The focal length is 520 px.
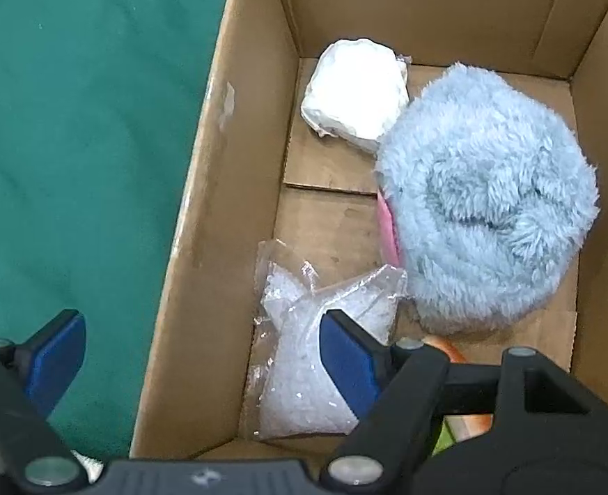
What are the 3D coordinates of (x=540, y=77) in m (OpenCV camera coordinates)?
(0.120, -0.078, 0.227)

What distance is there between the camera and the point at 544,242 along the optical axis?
0.153 metres

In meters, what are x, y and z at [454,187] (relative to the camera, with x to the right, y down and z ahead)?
(0.048, -0.018, 0.159)

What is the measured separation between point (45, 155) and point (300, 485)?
0.905ft

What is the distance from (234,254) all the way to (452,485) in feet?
0.425

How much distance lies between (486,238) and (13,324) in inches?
9.54

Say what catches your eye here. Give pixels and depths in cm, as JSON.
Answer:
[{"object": "fluffy pale-blue plush cushion", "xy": [490, 211], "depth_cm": 16.0}, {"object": "open brown cardboard box", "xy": [232, 93], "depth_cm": 16.0}]

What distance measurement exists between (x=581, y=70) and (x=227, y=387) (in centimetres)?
20.9

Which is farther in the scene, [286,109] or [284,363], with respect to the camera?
[286,109]

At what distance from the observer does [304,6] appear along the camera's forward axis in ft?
0.679

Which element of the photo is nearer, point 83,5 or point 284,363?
point 284,363

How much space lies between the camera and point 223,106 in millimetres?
153

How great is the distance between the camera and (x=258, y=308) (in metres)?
0.215

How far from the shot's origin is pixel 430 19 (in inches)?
7.93

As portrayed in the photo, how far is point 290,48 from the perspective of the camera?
0.738 ft

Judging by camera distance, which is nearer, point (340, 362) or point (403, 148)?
point (340, 362)

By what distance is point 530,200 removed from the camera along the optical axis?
0.157 m

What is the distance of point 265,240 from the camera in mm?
214
